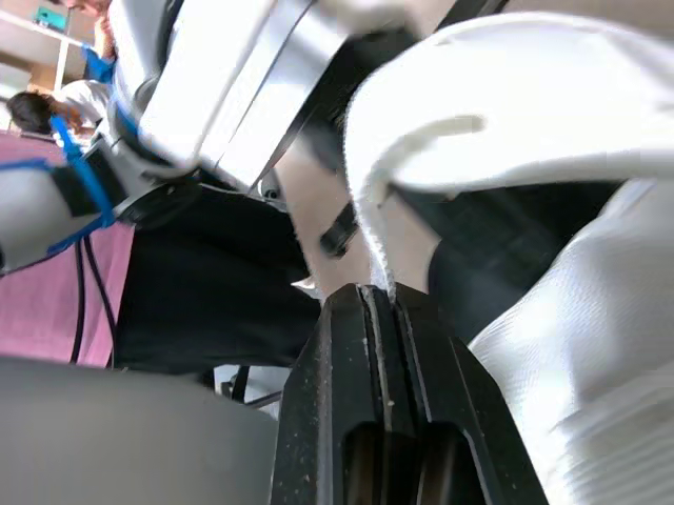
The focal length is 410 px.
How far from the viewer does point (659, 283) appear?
10.4cm

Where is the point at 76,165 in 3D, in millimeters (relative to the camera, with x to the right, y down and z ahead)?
(-156, -53, 246)

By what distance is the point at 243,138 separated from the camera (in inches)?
3.61

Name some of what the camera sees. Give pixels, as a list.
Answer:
- strap (364, 216)

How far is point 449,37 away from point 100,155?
0.788 ft

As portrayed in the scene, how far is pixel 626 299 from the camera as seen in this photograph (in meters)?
0.109

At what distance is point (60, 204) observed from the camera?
0.791 ft

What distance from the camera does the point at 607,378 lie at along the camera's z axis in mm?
108

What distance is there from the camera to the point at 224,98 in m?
0.087

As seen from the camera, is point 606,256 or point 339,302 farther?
point 606,256

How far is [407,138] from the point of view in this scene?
0.232ft

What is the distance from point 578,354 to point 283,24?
0.113 metres

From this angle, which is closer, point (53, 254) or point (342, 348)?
point (342, 348)

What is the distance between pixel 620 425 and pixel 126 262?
0.581 metres

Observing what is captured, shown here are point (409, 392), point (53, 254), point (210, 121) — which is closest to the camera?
point (409, 392)

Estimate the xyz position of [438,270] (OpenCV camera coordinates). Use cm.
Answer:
(4.1, 0.7, 16.6)

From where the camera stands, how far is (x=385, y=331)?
6.9 cm

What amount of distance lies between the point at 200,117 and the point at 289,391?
0.061 meters
